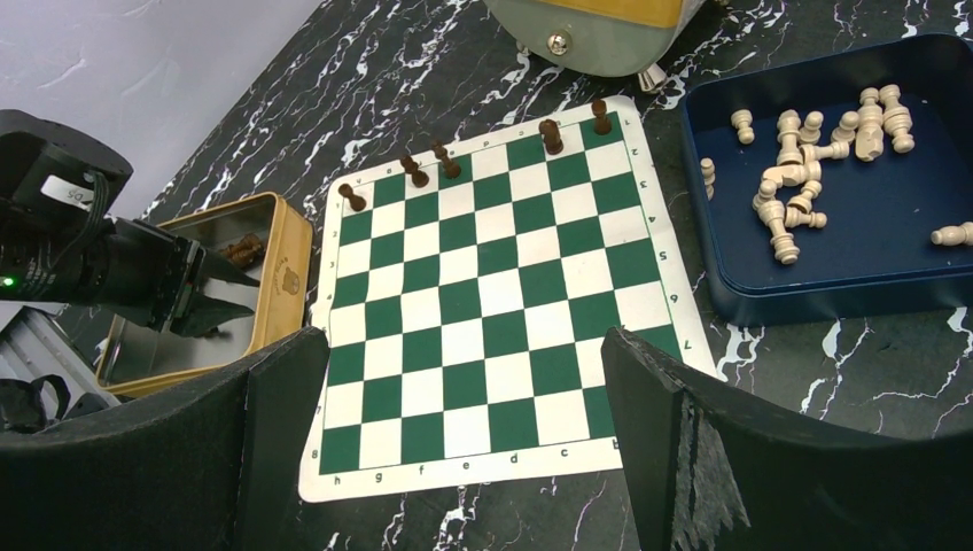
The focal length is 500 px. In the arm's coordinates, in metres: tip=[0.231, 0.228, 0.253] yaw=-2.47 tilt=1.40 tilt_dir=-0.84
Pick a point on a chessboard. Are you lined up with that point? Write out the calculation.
Chessboard: pixel (488, 266)
Going straight down, the gripper lands at: (589, 465)
Error right in the image ≈ -0.069 m
Error up in the image ≈ 0.170 m
Image right, in the arm's axes = (cos(yaw), sin(yaw)) = (cos(-2.47), sin(-2.47)) = (-0.783, -0.622)
Image up, in the arm's axes = (-sin(yaw), cos(yaw)) = (0.622, -0.783)
Move = error right * image right + error up * image up = -0.069 * (-0.783, -0.622) + 0.170 * (0.622, -0.783) = (0.160, -0.090) m
Goal = tip + move = (0.231, 0.228) + (0.160, -0.090) = (0.391, 0.138) m
Length of the move = sqrt(0.160^2 + (-0.090)^2) = 0.184 m
Lined up (within 0.02 m)? 0.184 >= 0.02, so no
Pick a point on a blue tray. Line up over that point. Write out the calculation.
Blue tray: pixel (863, 287)
Going straight down, the gripper lands at: (589, 465)
Error right in the image ≈ 0.180 m
Error up in the image ≈ 0.080 m
Image right, in the arm's axes = (cos(yaw), sin(yaw)) = (cos(-2.47), sin(-2.47)) = (-0.783, -0.622)
Image up, in the arm's axes = (-sin(yaw), cos(yaw)) = (0.622, -0.783)
Move = error right * image right + error up * image up = 0.180 * (-0.783, -0.622) + 0.080 * (0.622, -0.783) = (-0.091, -0.175) m
Goal = tip + move = (0.231, 0.228) + (-0.091, -0.175) = (0.140, 0.053) m
Length of the move = sqrt((-0.091)^2 + (-0.175)^2) = 0.197 m
Lined up already (within 0.02 m)? 0.197 >= 0.02, so no
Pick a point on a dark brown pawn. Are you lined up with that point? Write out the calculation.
Dark brown pawn: pixel (549, 129)
Going straight down, the gripper lands at: (589, 465)
Error right in the image ≈ 0.001 m
Error up in the image ≈ 0.280 m
Image right, in the arm's axes = (cos(yaw), sin(yaw)) = (cos(-2.47), sin(-2.47)) = (-0.783, -0.622)
Image up, in the arm's axes = (-sin(yaw), cos(yaw)) = (0.622, -0.783)
Move = error right * image right + error up * image up = 0.001 * (-0.783, -0.622) + 0.280 * (0.622, -0.783) = (0.173, -0.220) m
Goal = tip + move = (0.231, 0.228) + (0.173, -0.220) = (0.404, 0.008) m
Length of the move = sqrt(0.173^2 + (-0.220)^2) = 0.280 m
Lined up (within 0.02 m)? 0.280 >= 0.02, so no
